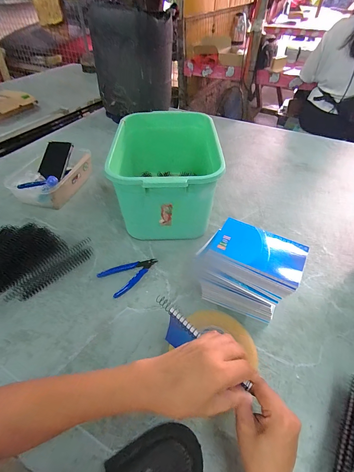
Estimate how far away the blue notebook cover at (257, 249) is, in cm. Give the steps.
Opposite edges: (216, 233), (303, 272)
Real span across the line of sight ≈ 14.5 cm
Apparent span = √((303 - 216)² + (272 - 233)²) = 95 px
Focal length ≈ 240 px
Depth = focal length × real span / apparent span = 240 × 14.5 / 95 = 36.6 cm
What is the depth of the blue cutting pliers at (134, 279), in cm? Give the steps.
Opposite edges: (113, 296), (157, 260)
Real span across the line of sight ≈ 12.5 cm
Apparent span = √((157 - 113)² + (296 - 260)²) = 57 px
Depth = focal length × real span / apparent span = 240 × 12.5 / 57 = 52.6 cm
